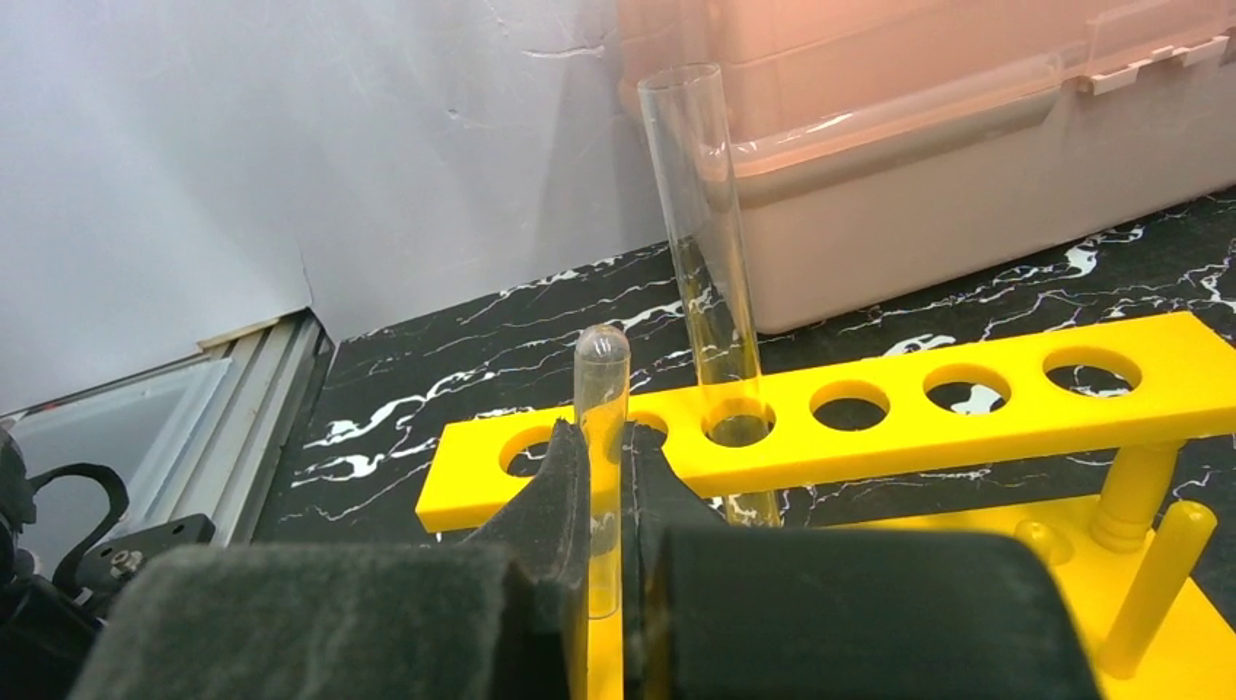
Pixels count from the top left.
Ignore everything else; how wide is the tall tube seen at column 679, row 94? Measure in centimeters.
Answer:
About 1.7 cm.
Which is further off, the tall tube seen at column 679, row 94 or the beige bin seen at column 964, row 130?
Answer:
The beige bin.
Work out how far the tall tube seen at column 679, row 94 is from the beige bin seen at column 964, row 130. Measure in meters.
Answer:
About 0.224 m.
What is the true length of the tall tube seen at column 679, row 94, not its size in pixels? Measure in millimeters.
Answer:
About 101 mm.
